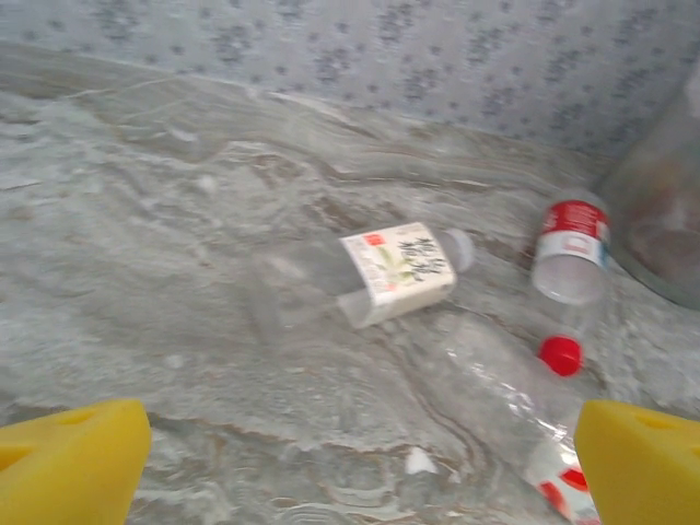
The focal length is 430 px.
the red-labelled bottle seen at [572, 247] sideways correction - right 0.195 m
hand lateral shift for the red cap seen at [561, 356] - right 0.158 m
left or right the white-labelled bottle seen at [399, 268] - right
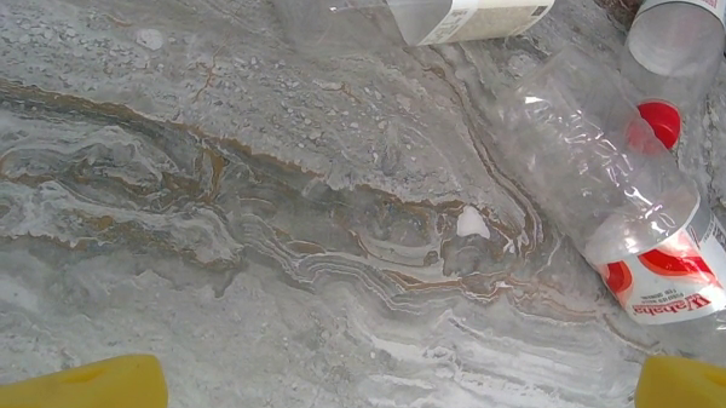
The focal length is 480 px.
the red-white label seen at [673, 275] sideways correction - right 0.142 m
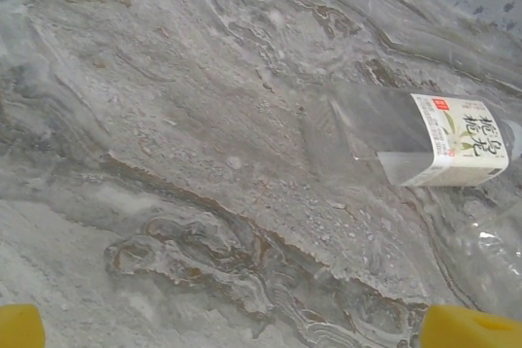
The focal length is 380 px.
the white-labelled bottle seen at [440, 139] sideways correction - right 0.151 m
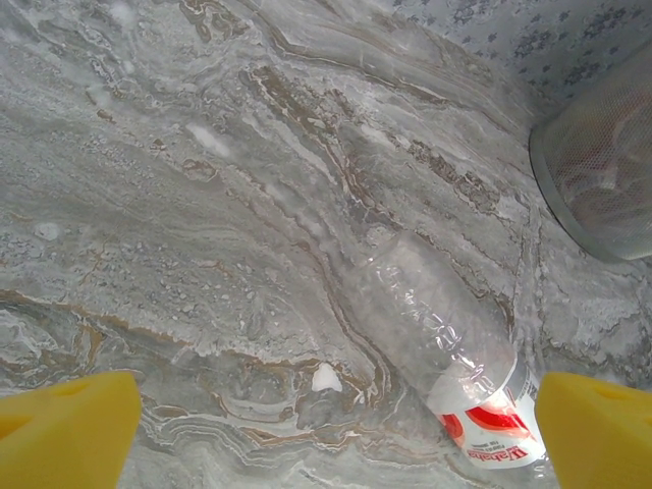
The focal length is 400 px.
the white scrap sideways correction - left 0.006 m
